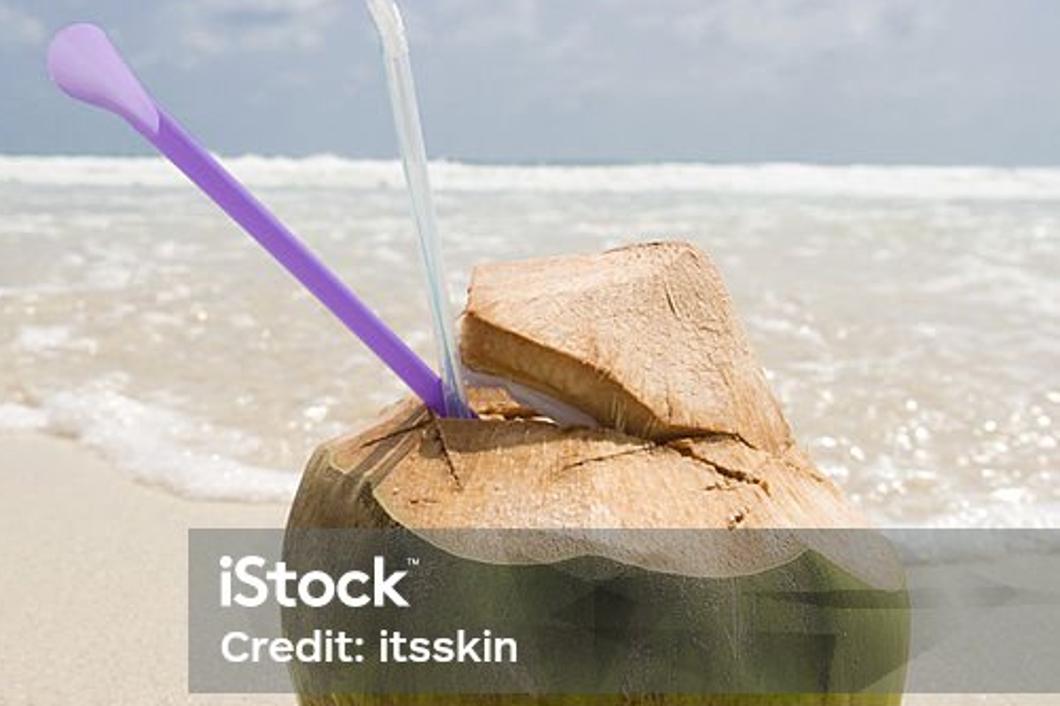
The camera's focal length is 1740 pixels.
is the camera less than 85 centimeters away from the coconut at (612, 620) yes
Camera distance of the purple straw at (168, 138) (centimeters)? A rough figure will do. Maybe 42 centimeters.
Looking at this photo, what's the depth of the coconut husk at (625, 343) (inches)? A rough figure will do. Roughly 19 inches.
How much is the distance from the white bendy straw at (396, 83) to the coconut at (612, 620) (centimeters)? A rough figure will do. Approximately 15 centimeters.
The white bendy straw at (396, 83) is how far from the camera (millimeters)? Close to 444 millimeters.
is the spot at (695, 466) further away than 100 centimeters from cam no
